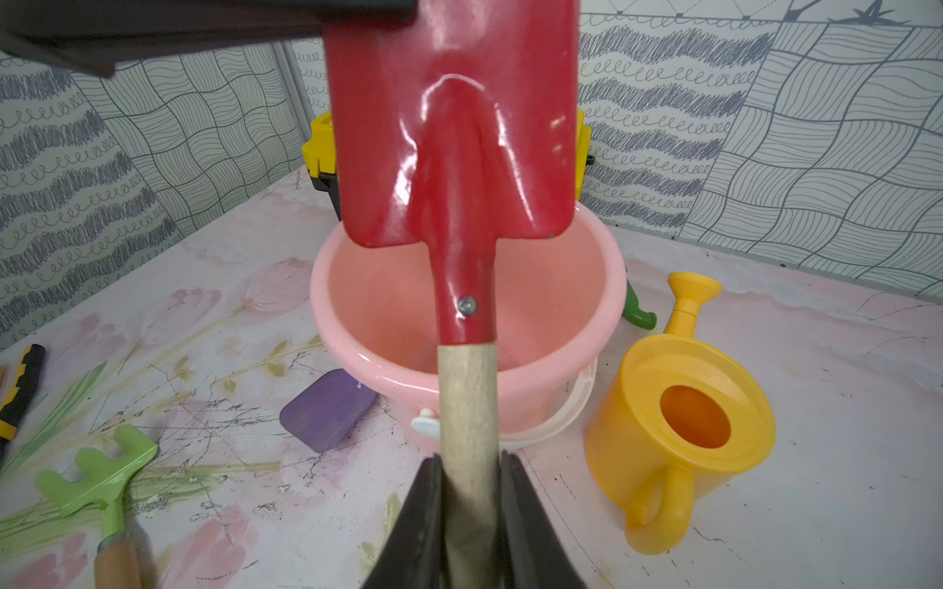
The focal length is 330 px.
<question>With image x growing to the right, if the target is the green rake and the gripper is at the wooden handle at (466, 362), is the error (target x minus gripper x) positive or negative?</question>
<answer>negative</answer>
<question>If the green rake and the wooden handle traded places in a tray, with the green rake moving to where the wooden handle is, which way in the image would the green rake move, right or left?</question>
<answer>right</answer>
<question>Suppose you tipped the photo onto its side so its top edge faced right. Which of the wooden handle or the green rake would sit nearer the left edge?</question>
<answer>the green rake</answer>
